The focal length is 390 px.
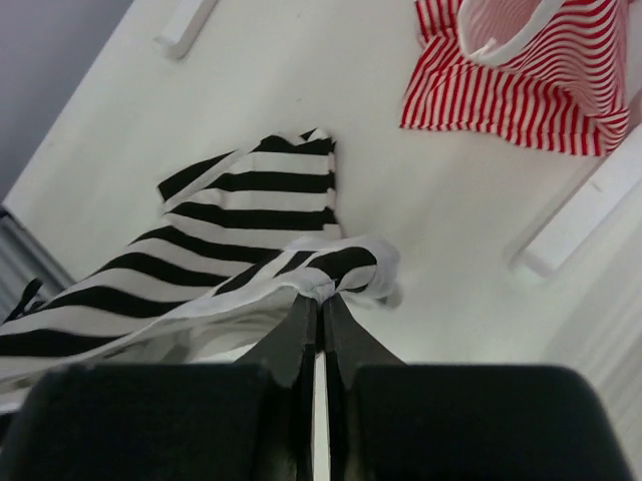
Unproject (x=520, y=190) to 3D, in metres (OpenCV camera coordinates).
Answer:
(0.177, -0.049, 0.355)

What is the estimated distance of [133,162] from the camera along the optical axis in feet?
1.622

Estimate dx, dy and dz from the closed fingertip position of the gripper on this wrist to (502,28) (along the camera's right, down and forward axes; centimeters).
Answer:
(9.5, -13.3, 5.4)

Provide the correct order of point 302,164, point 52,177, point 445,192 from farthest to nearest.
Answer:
point 52,177, point 302,164, point 445,192

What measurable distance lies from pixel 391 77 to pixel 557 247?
231 mm

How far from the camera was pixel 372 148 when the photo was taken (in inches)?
15.85

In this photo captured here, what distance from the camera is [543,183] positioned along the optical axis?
13.78 inches

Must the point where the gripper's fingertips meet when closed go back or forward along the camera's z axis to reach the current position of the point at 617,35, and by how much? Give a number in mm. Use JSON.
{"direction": "forward", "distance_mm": 55}

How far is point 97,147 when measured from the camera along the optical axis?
517 millimetres

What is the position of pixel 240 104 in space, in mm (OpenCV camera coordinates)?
(-99, -164, 459)

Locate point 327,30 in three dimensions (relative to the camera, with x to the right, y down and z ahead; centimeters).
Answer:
(0.3, -24.1, 43.9)

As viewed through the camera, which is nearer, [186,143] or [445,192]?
[445,192]

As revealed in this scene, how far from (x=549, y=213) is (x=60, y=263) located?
22.42 inches

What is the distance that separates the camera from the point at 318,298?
129 millimetres

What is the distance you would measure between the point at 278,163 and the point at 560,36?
28.0 centimetres

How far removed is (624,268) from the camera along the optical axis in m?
0.322

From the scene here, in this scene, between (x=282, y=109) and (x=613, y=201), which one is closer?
(x=613, y=201)

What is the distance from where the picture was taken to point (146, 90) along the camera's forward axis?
0.506m

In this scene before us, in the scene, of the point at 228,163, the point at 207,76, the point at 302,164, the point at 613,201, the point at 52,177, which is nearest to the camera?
the point at 613,201

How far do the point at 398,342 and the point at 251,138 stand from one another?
10.77 inches

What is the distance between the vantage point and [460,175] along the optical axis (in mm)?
372

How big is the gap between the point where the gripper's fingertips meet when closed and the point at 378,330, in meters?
0.239

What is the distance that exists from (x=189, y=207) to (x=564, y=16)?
0.363 metres

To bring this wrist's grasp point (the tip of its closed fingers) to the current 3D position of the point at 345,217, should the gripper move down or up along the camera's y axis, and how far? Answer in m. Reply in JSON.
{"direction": "up", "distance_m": 0.047}

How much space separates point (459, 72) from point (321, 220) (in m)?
0.194

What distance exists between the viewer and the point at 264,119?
446 mm

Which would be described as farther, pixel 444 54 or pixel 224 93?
pixel 224 93
